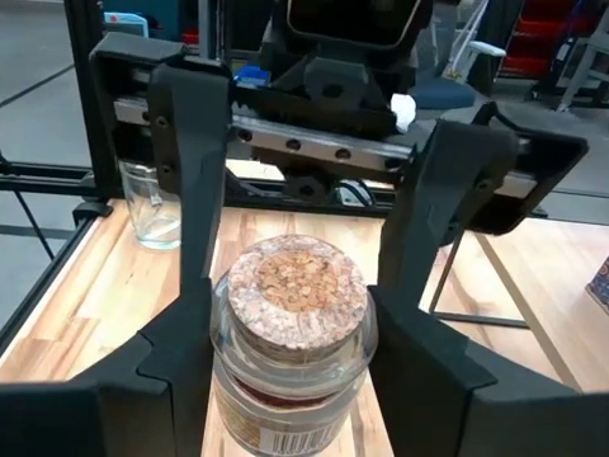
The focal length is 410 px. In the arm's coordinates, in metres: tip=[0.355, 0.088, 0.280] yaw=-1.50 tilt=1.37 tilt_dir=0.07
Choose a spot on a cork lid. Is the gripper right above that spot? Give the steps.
Cork lid: at (297, 295)
Where the gripper would land: (291, 302)
Gap right in the picture ≈ -0.001 m
Gap up in the picture ≈ -0.016 m
Picture right, in the arm's axes = (cos(yaw), sin(yaw)) = (cos(-1.50), sin(-1.50)) = (0.071, -0.997)
Picture up, in the arm's axes = (-sin(yaw), cos(yaw)) = (0.997, 0.071)
Move = gap right × picture right + gap up × picture up = -0.001 × (0.071, -0.997) + (-0.016) × (0.997, 0.071) = (-0.016, 0.000) m
Target = tip + move = (0.355, 0.088) + (-0.016, 0.000) = (0.339, 0.088) m
Length of the move = √((-0.016)² + 0.000²) = 0.016 m
Lined up (within 0.02 m)? 0.016 < 0.02, so yes
